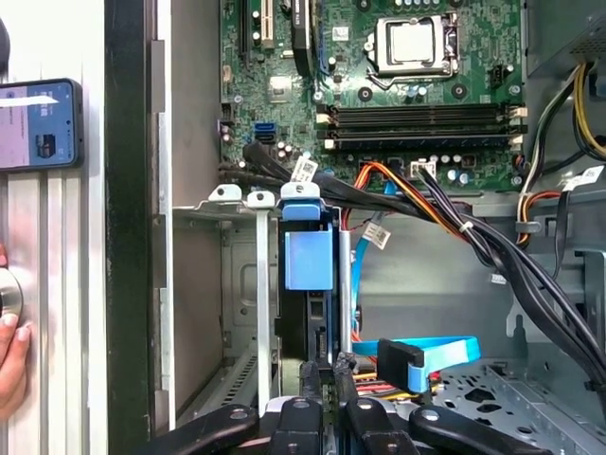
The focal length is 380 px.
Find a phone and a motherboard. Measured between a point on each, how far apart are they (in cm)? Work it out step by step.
Phone: pixel (41, 111), depth ~ 33.1 cm
Motherboard: pixel (404, 84), depth ~ 30.4 cm
Offset in the image plane ~ 31.7 cm
Depth offset = 33.1 - 30.4 = 2.7 cm
Total distance = sqrt(offset in the image plane**2 + depth offset**2) = sqrt(31.7**2 + 2.7**2) = 31.8 cm
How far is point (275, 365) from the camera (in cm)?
17.4
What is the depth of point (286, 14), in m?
0.310
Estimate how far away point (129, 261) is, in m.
0.156
